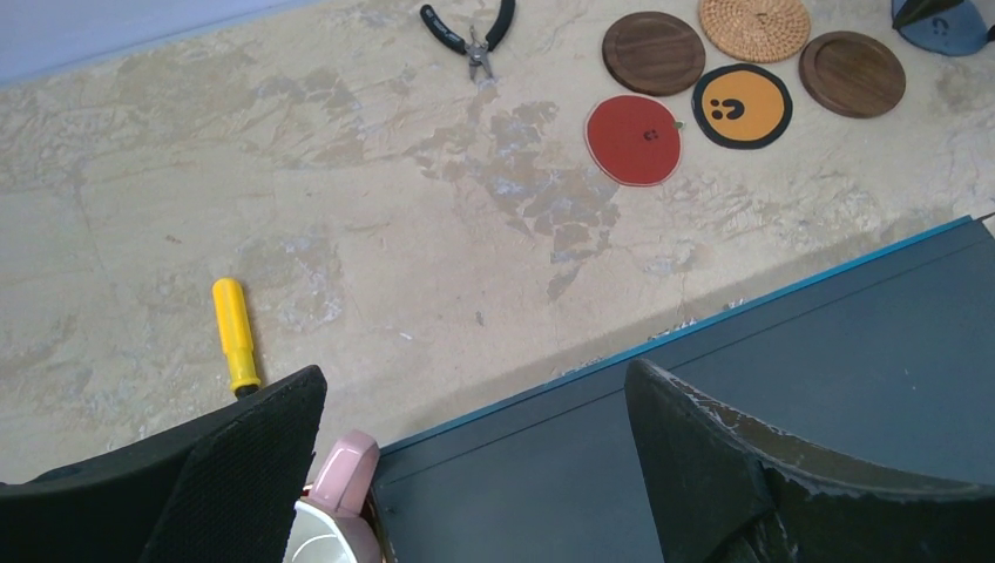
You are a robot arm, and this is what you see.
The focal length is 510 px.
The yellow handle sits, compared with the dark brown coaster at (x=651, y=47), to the left in the photo.
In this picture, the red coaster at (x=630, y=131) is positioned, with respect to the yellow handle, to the right.
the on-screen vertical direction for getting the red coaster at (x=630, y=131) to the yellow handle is down
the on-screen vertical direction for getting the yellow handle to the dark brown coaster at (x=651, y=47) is up
